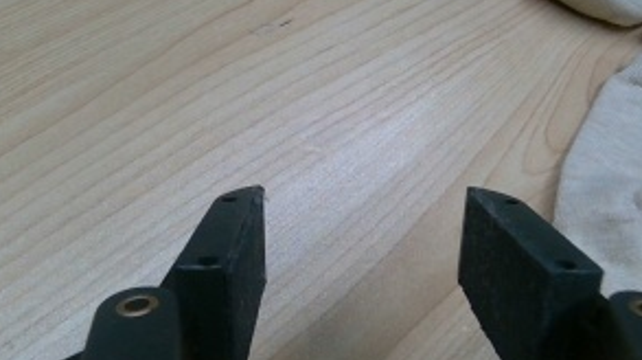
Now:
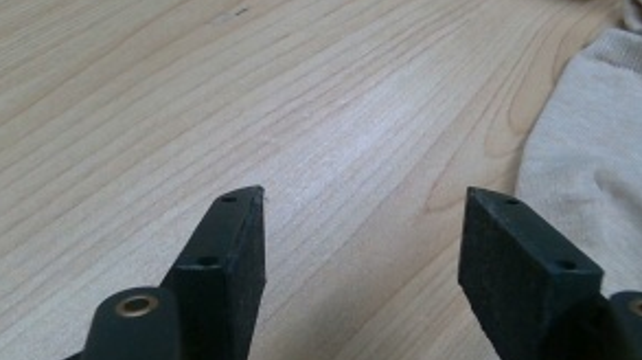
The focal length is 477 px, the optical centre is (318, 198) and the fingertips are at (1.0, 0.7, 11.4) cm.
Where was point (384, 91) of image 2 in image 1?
[425, 106]
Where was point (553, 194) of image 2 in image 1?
[593, 213]
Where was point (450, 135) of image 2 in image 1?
[489, 151]
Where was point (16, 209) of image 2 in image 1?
[69, 206]
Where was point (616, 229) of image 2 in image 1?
out of view
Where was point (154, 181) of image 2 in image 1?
[203, 184]
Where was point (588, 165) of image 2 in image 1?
[627, 186]
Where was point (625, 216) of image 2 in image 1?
out of view
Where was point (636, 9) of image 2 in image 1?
out of view
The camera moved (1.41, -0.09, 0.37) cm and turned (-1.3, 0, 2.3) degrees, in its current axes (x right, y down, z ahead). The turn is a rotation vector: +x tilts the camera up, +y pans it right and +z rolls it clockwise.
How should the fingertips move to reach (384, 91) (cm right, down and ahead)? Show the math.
Match in image 1: (425, 106)
Lens distortion: small
Corrected for the turn = (425, 106) rotated by (1.3, 0, -2.3) degrees = (421, 90)
Shift in x = 421 - 384 = 37 px
Pixels from centre = 421 - 318 = 103 px
Depth = (focal length * move right - pixels from centre * move ahead) / shift = (477 * 1.41 - 103 * 0.37) / 37 = (672.57 - 38.11) / 37 = 634.46 / 37 = 17.1 cm
Right of the camera = (x - centre x) * depth / focal length = (384 - 318) * 17.1 / 477 = 2.4 cm
Down from the camera = (y - centre y) * depth / focal length = (91 - 198) * 17.1 / 477 = -3.8 cm
Offset = (right, down, depth) - fingertips = (2.4, -3.8, 17.1) - (1.0, 0.7, 11.4) = (1.4, -4.5, 5.7) cm
Would the fingertips close on that exact spot? no
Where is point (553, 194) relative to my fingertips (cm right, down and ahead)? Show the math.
Match in image 1: (593, 213)
Lens distortion: small
Corrected for the turn = (593, 213) rotated by (1.3, 0, -2.3) degrees = (593, 191)
Shift in x = 593 - 553 = 40 px
Pixels from centre = 593 - 318 = 275 px
Depth = (focal length * move right - pixels from centre * move ahead) / shift = (477 * 1.41 - 275 * 0.37) / 40 = (672.57 - 101.75) / 40 = 570.82 / 40 = 14.3 cm
Right of the camera = (x - centre x) * depth / focal length = (553 - 318) * 14.3 / 477 = 7.0 cm
Down from the camera = (y - centre y) * depth / focal length = (194 - 198) * 14.3 / 477 = -0.1 cm
Offset = (right, down, depth) - fingertips = (7.0, -0.1, 14.3) - (1.0, 0.7, 11.4) = (6.0, -0.8, 2.9) cm
Would the fingertips close on that exact spot? no
